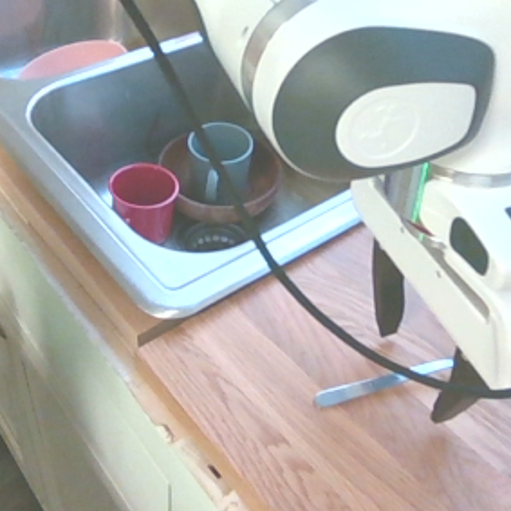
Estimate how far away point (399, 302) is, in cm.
55.4
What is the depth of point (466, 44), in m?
0.326
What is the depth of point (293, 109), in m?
0.329
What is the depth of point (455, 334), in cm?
43.8
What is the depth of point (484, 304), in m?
0.406
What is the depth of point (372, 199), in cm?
51.7
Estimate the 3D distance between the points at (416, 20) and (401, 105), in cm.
3.9
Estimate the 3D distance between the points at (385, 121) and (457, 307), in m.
0.166
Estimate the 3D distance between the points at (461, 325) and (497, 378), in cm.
3.8
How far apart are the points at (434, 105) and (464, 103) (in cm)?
1.8
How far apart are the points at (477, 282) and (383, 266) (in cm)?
14.8
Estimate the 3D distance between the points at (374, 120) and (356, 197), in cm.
22.7
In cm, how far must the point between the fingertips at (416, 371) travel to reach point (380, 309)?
5.1
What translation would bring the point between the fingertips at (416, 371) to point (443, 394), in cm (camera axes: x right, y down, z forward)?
-0.1, -0.2, -5.7
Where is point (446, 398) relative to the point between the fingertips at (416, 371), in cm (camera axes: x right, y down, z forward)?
0.0, -0.1, -6.1
